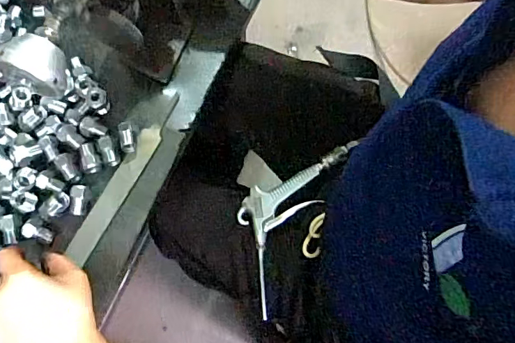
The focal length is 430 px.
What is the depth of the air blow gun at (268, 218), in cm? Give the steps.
Edges: (352, 140), (265, 320)
Actual span: about 26.0 cm
Span in pixels = sqrt((352 - 265)^2 + (320 - 140)^2) = 200 px
Depth = focal length * actual span / span in pixels = 430 * 26.0 / 200 = 55.9 cm
